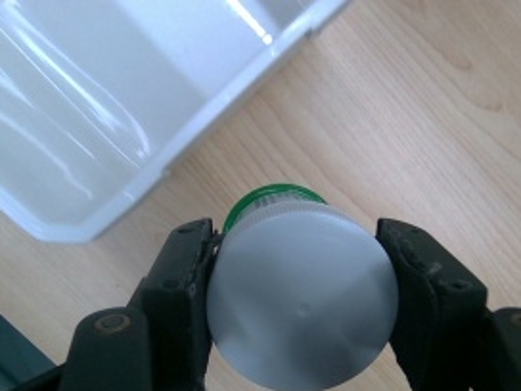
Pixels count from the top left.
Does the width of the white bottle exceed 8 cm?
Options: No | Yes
No
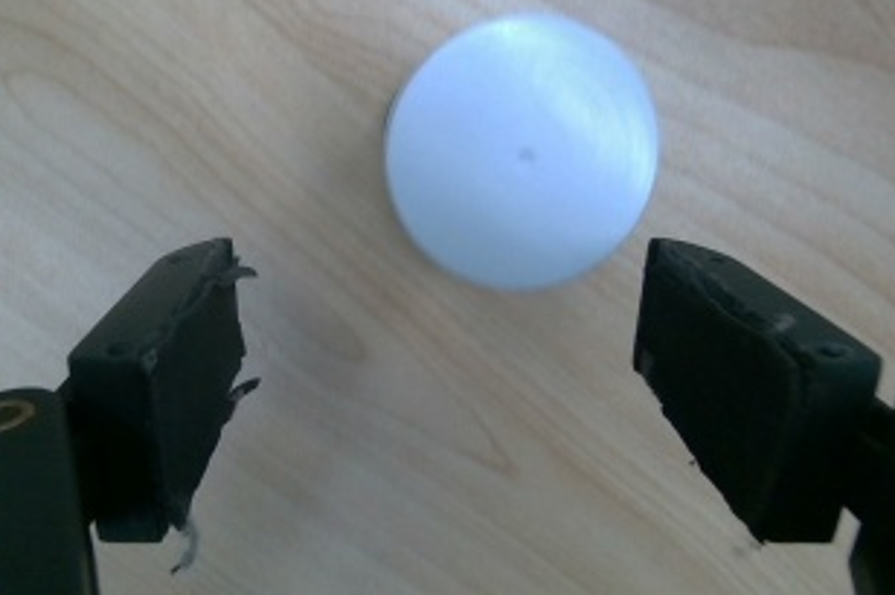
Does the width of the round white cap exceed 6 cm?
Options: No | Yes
No
